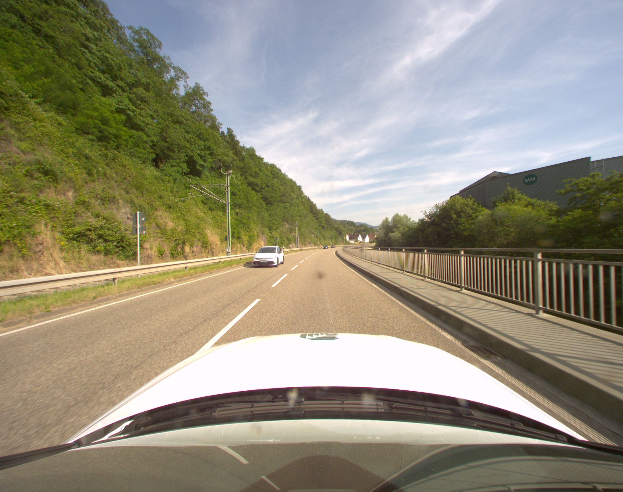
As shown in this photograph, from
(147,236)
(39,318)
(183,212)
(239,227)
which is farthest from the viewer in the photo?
(239,227)

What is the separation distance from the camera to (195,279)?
11.0m

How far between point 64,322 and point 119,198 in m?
20.7

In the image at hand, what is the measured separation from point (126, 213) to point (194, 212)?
1248cm

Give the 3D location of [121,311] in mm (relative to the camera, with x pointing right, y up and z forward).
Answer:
(-4668, -1594, 5583)

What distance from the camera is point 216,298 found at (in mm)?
6974

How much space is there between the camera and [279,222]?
72274 mm

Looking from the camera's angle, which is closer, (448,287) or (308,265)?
(448,287)

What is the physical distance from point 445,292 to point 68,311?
9.58 metres

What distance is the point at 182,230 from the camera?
27.7 metres

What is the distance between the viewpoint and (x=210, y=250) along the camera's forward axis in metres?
32.4

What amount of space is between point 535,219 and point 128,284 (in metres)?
39.4

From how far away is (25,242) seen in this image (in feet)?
39.6

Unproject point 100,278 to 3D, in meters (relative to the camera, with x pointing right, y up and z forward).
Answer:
(-6.54, -1.01, 7.09)

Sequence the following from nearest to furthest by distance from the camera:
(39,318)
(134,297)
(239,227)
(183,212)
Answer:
(39,318) < (134,297) < (183,212) < (239,227)

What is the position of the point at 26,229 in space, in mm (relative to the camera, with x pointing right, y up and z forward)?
(-15184, 790, 12245)

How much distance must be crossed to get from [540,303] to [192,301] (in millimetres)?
7837

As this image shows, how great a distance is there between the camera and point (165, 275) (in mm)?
9858

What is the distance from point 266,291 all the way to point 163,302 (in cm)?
293

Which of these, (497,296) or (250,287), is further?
(250,287)

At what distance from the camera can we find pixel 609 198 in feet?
76.8

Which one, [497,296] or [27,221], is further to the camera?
[27,221]

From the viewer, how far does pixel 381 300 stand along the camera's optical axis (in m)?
6.42
